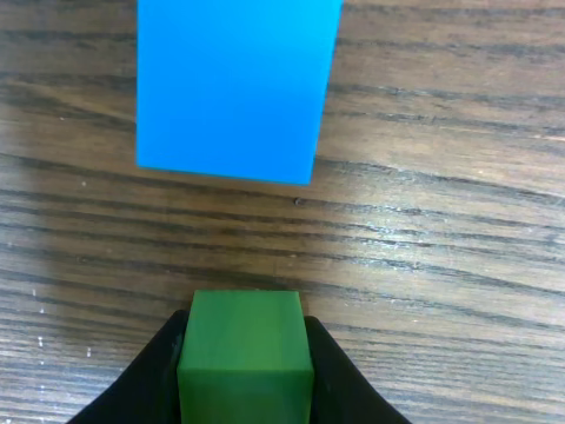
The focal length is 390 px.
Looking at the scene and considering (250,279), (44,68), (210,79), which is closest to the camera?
(210,79)

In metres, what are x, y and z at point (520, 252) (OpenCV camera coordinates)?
(0.056, 0.010, 0.097)

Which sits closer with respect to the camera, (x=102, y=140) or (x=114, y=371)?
(x=102, y=140)

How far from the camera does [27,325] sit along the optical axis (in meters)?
0.093

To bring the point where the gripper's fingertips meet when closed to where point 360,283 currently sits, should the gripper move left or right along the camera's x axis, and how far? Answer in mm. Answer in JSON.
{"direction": "right", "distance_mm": 29}

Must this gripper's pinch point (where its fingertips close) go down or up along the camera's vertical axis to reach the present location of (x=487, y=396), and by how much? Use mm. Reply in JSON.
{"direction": "down", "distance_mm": 20}

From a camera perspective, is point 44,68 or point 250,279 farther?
point 250,279

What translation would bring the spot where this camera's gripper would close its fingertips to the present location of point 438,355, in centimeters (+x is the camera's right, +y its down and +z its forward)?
(5.1, 0.7, 0.8)

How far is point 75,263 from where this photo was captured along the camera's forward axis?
8.8 cm

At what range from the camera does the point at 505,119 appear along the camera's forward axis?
0.277 feet

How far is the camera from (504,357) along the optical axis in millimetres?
108

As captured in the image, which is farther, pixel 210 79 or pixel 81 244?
pixel 81 244

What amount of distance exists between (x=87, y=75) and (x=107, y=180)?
0.86 inches

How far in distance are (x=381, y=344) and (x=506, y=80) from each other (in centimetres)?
6.7

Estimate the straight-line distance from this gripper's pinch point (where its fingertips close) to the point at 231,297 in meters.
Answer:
0.014

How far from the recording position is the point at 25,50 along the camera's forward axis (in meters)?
0.070

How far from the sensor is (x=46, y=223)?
0.274ft

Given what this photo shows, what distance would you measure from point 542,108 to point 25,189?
111 millimetres

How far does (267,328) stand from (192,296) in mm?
22

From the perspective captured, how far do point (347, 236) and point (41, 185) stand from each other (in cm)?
7.0

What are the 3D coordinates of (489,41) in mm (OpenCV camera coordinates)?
(39, -33, 78)

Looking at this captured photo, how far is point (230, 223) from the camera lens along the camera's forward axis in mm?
87

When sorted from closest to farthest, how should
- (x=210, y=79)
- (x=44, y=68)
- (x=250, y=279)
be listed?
(x=210, y=79)
(x=44, y=68)
(x=250, y=279)

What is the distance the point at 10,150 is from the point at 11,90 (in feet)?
0.042

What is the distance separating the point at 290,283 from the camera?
9.5 cm

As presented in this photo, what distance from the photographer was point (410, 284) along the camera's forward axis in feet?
0.320

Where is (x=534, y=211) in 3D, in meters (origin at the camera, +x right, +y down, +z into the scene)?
(0.057, 0.000, 0.093)
